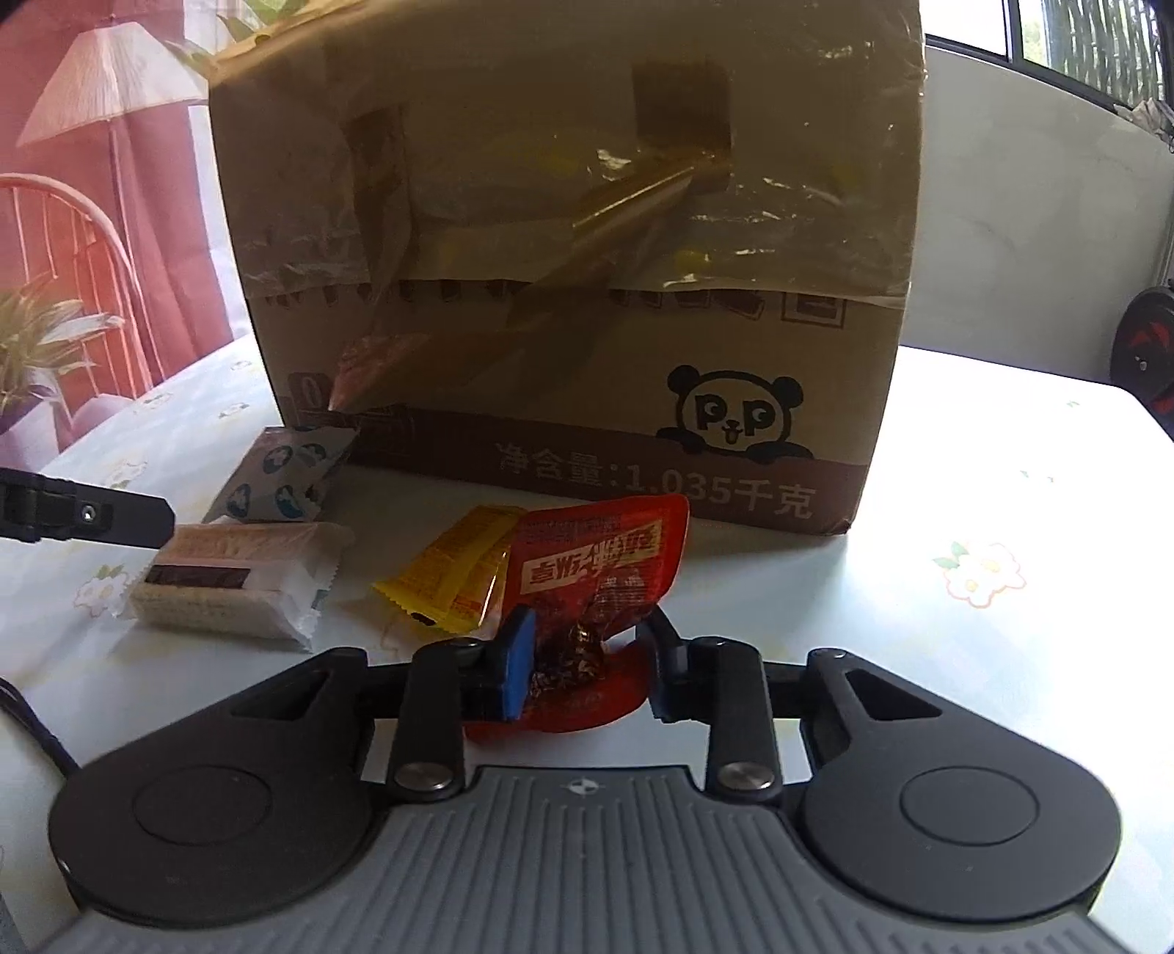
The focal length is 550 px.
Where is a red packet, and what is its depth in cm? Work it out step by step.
Pixel: (593, 568)
Opposite edges: (570, 730), (604, 502)
Apparent span = sqrt((604 - 570)^2 + (730 - 502)^2) = 231 px
Actual span ≈ 5.6 cm
Distance from the camera = focal length * actual span / apparent span = 550 * 5.6 / 231 = 13.3 cm
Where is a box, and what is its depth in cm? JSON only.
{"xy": [617, 240], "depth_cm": 15.5}
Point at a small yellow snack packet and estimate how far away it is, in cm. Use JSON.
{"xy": [450, 584], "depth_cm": 18.5}
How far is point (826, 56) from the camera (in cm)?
10.6
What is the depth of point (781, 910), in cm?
3.6
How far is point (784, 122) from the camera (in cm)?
12.3
